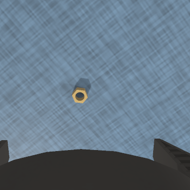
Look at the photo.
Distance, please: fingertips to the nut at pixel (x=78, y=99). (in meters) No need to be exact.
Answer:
Around 0.07 m to the nut at pixel (x=78, y=99).
